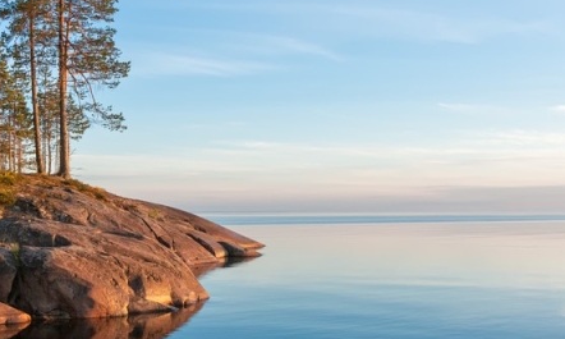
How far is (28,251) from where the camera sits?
2064 cm

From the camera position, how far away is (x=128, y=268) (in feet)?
74.6

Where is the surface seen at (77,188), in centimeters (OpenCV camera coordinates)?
(-1096, 103, 3654)

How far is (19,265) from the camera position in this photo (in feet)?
66.8

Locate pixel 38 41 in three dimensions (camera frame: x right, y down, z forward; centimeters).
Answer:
(-1444, -759, 4041)

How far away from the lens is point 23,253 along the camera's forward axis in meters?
20.5

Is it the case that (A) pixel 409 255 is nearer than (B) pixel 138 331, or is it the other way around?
(B) pixel 138 331

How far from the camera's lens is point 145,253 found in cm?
2474

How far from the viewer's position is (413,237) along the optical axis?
6836cm

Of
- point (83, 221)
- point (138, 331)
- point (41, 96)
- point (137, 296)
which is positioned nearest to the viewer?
point (138, 331)

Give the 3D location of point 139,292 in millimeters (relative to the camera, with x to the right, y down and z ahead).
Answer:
(-4568, 3930, 22050)

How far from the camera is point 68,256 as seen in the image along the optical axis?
2091 centimetres

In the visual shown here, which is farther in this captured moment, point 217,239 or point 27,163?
point 27,163

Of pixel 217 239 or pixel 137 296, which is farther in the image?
pixel 217 239

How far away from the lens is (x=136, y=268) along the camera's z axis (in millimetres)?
22889

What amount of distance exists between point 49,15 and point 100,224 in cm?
1627

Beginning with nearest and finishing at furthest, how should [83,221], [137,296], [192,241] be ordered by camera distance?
[137,296], [83,221], [192,241]

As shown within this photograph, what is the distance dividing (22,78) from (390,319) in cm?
3725

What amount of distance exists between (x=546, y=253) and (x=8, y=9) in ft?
118

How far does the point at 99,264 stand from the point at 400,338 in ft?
31.4

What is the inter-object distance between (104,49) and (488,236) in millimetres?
45708

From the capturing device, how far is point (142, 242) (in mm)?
26746

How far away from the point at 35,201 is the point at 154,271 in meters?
9.09
